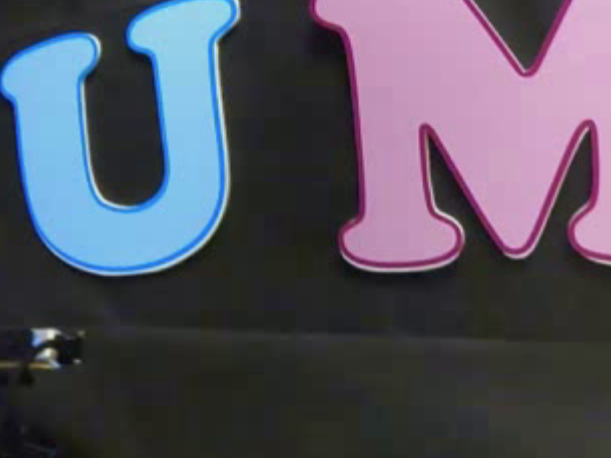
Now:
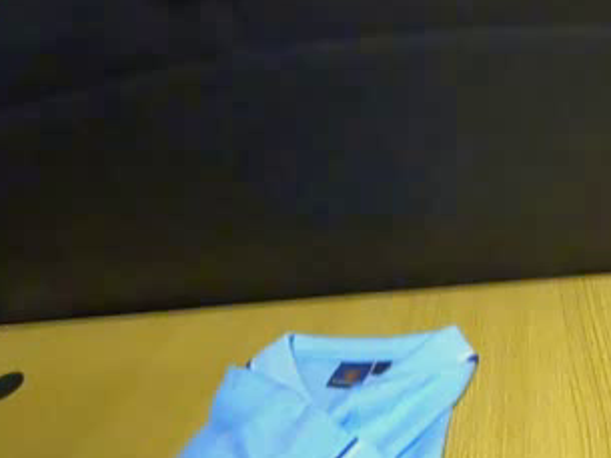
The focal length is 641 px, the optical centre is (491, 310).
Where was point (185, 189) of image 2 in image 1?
[314, 438]
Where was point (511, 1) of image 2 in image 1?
[604, 332]
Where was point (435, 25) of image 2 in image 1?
[541, 345]
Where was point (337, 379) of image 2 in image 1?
out of view
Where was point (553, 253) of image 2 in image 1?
out of view
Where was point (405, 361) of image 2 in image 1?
out of view
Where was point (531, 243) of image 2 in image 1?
out of view
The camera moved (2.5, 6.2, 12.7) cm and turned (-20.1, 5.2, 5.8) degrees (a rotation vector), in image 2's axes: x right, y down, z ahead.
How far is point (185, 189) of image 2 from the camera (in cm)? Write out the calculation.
In image 1: (314, 438)
Lens distortion: too large to triangulate
Depth ≈ 47.2 cm
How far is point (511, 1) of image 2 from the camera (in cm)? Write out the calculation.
In image 1: (604, 332)
Lens distortion: too large to triangulate
Depth ≈ 37.6 cm
